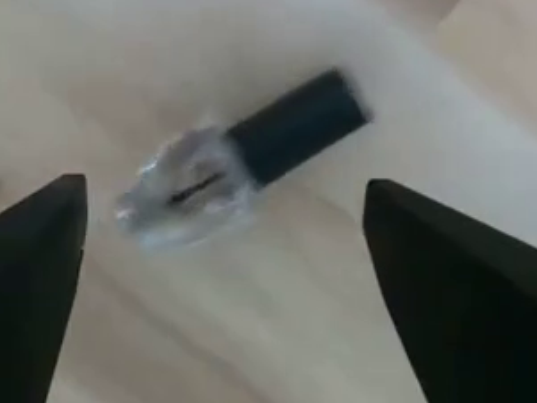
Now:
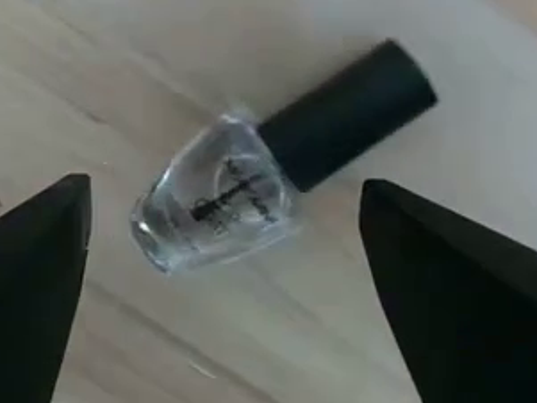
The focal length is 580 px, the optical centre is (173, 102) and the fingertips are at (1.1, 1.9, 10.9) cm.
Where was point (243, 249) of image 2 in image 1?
[207, 234]
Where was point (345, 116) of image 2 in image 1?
[295, 126]
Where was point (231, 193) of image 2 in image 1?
[198, 187]
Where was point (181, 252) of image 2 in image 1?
[154, 236]
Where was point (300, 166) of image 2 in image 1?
[261, 165]
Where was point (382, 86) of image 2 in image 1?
[326, 105]
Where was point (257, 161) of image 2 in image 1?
[223, 161]
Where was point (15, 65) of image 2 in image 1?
[24, 68]
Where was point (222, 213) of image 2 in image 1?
[190, 203]
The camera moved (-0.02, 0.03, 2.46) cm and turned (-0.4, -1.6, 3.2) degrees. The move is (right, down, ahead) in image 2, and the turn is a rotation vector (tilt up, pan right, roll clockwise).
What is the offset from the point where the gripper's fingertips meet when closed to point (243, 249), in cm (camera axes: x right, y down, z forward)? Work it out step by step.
Same point in image 1: (207, 234)
Lens distortion: small
With the camera's turn undone = (207, 234) rotated by (0.4, 1.6, -3.2) degrees = (230, 227)
Disparity in y = 227 − 249 = -22 px
Pixels from centre = 227 − 102 = 125 px
Depth = (focal length × move down − pixels from centre × move ahead) / disparity = (580 × 0.03 − 125 × 2.46) / (-22) = (17.4 − 307.5) / (-22) = -290.1 / (-22) = 13.2 cm
Right of the camera = (x − centre x) × depth / focal length = (243 − 173) × 13.2 / 580 = 1.6 cm
Down from the camera = (y − centre y) × depth / focal length = (249 − 102) × 13.2 / 580 = 3.3 cm
Offset = (right, down, depth) − fingertips = (1.6, 3.3, 13.2) − (1.1, 1.9, 10.9) = (0.5, 1.4, 2.3) cm
Between the fingers? no
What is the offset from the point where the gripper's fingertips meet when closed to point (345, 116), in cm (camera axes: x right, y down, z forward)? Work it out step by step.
Same point in image 1: (295, 126)
Lens distortion: small
With the camera's turn undone = (295, 126) rotated by (0.4, 1.6, -3.2) degrees = (313, 115)
Disparity in x = 313 − 345 = -32 px
Pixels from centre = 313 − 173 = 140 px
Depth = (focal length × move right − pixels from centre × move ahead) / disparity = (580 × (-0.02) − 140 × 2.46) / (-32) = (-11.6 − 344.4) / (-32) = -356 / (-32) = 11.1 cm
Right of the camera = (x − centre x) × depth / focal length = (345 − 173) × 11.1 / 580 = 3.3 cm
Down from the camera = (y − centre y) × depth / focal length = (116 − 102) × 11.1 / 580 = 0.3 cm
Offset = (right, down, depth) − fingertips = (3.3, 0.3, 11.1) − (1.1, 1.9, 10.9) = (2.2, -1.6, 0.2) cm
Between the fingers? maybe
